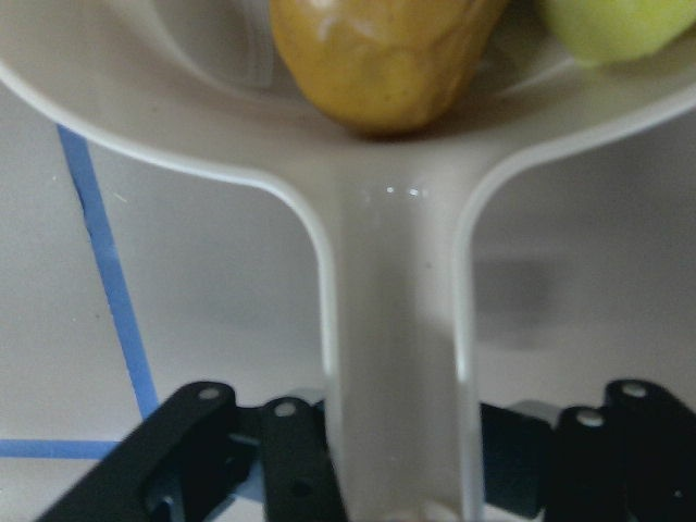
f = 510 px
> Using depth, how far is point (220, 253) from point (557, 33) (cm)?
12.9 cm
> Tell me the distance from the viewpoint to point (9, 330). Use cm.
20.8 cm
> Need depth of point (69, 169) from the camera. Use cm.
18.3 cm
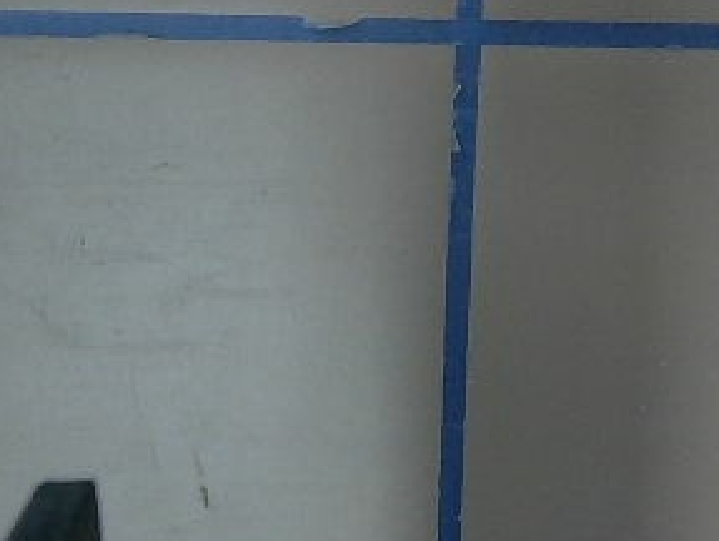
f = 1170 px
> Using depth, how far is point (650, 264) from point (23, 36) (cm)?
26.0 cm
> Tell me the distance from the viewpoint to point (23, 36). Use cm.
45.0 cm
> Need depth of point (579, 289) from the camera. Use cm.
46.9 cm
